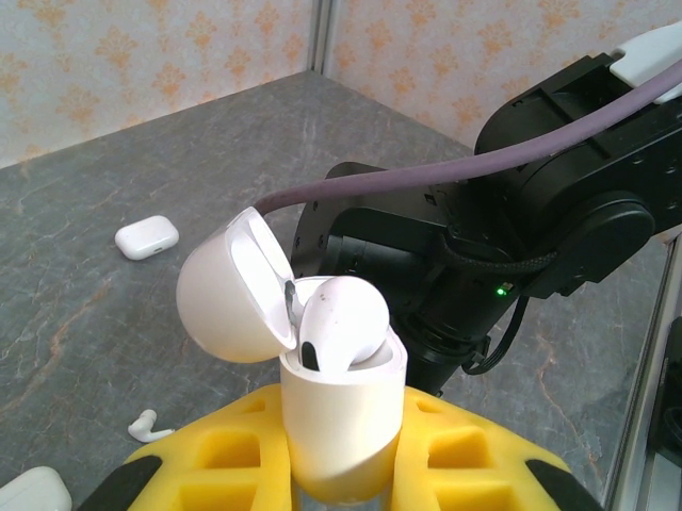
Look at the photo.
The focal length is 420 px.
> Which side of the lid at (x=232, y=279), right or left in the camera view, faces away from the white earbud at (x=344, y=322)?
Left
> Scanning the photo from right to left, which object comes up first: the white earbud at (x=344, y=322) or the lid?
The white earbud
